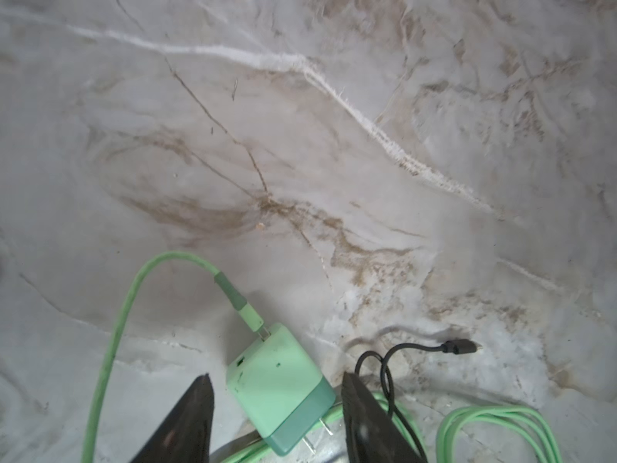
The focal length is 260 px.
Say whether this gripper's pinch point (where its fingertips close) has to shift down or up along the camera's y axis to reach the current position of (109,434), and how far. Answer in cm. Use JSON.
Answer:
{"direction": "down", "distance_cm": 4.3}

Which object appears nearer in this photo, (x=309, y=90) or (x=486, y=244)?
(x=309, y=90)

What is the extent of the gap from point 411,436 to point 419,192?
5.88 inches

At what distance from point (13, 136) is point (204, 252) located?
0.383ft

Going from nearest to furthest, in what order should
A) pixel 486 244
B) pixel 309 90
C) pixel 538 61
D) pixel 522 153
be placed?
1. pixel 309 90
2. pixel 486 244
3. pixel 522 153
4. pixel 538 61

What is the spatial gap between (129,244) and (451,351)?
21.3 centimetres

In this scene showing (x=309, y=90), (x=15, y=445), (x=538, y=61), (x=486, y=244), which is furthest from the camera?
(x=538, y=61)

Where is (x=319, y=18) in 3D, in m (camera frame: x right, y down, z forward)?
(0.007, -0.145, 0.196)

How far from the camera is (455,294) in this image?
0.197 m

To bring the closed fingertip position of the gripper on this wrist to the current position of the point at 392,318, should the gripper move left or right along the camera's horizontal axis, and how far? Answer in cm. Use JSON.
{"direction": "right", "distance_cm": 6.6}

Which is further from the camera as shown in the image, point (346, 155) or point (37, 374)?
point (346, 155)

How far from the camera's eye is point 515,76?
251 millimetres

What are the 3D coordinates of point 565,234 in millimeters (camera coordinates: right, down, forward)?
(210, 3, 241)

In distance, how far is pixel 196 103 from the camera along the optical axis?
158 mm

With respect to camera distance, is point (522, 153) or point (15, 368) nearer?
point (15, 368)

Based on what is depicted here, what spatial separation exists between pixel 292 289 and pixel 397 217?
9.0 cm

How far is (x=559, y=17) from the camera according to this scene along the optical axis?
0.281 m

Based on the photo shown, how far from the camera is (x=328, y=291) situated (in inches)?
6.57

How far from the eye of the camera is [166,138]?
149 millimetres

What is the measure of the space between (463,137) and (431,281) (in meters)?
0.112

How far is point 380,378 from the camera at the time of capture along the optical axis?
0.169 metres

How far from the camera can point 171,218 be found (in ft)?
0.469

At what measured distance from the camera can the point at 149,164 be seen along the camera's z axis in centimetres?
14.3

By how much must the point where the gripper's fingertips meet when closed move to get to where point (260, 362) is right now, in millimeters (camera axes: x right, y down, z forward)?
(-13, 6, 30)

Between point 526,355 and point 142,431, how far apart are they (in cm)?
26.2

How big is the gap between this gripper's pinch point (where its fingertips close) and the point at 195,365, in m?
0.068

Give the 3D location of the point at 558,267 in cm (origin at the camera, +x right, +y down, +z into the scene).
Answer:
(19.9, 2.8, 23.2)
